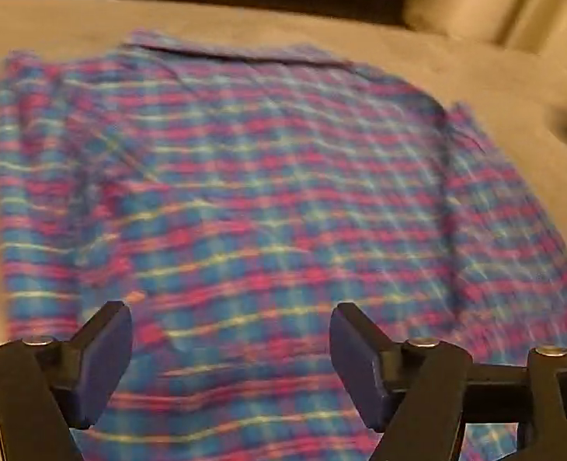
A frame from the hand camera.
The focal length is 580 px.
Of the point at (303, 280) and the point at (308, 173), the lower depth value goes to the point at (303, 280).
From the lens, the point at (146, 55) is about 0.38 metres away.
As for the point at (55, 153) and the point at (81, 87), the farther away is the point at (81, 87).
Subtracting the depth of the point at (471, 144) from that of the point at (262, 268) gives -0.15 metres.
